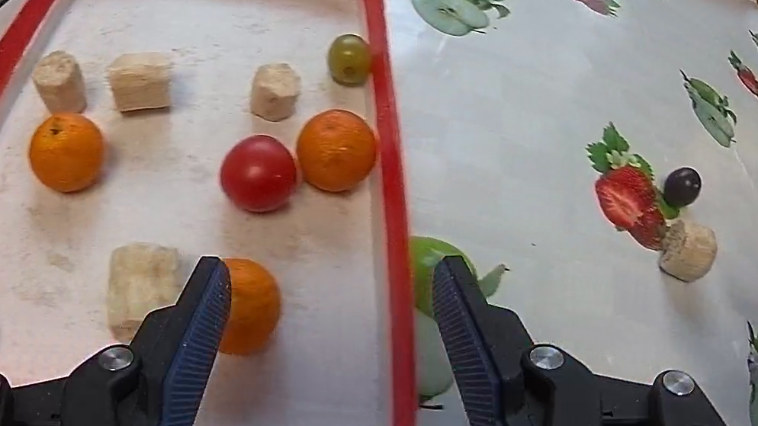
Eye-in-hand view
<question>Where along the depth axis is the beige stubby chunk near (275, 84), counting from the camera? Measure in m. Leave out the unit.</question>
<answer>0.230</answer>
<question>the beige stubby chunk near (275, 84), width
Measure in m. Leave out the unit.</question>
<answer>0.024</answer>
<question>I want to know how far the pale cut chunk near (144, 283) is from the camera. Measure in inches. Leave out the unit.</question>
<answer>5.9</answer>
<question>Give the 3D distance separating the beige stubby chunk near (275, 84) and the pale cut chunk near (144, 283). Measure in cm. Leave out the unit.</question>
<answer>11.8</answer>
